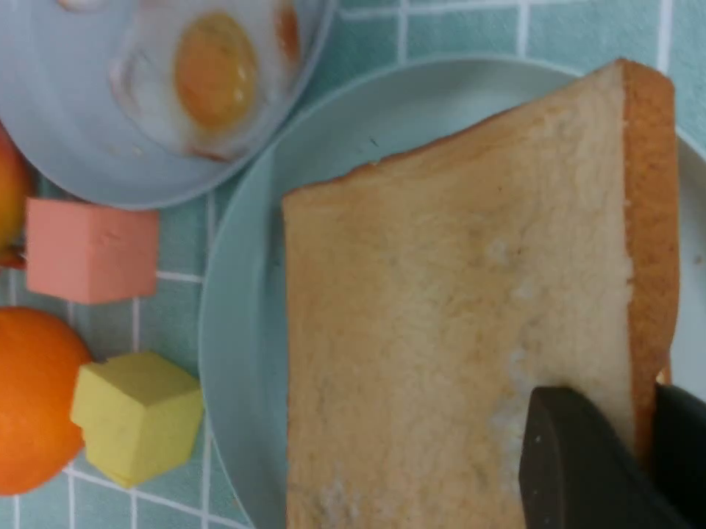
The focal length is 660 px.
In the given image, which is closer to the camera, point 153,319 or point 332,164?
point 332,164

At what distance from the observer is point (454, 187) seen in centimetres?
13.9

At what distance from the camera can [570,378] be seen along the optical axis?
0.366 feet

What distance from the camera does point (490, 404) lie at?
0.130 metres

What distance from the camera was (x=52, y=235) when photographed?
0.257 m

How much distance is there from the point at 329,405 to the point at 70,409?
145mm

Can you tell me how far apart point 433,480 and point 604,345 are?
0.057m

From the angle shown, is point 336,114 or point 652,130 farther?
point 336,114

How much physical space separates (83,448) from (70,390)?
4.5 centimetres

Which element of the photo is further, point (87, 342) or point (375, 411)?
point (87, 342)

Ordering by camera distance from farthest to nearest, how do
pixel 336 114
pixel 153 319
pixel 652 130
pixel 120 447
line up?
pixel 153 319 → pixel 120 447 → pixel 336 114 → pixel 652 130

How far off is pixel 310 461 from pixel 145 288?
127 millimetres

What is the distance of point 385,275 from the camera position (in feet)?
0.518

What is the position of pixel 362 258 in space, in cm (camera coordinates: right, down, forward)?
(0.2, -0.2, 16.5)

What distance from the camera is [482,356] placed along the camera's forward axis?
0.131m

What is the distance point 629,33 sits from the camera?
0.193 meters

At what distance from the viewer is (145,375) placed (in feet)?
0.856

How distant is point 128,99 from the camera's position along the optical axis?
0.896 ft

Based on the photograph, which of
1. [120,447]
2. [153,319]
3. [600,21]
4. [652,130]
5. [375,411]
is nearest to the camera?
[652,130]

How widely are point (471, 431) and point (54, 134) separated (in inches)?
9.09

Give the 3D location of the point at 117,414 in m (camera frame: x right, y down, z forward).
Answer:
(-0.087, 0.055, 0.245)

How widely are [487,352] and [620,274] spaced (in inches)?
1.32

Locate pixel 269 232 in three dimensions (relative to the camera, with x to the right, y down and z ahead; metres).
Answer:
(-0.030, -0.012, 0.242)
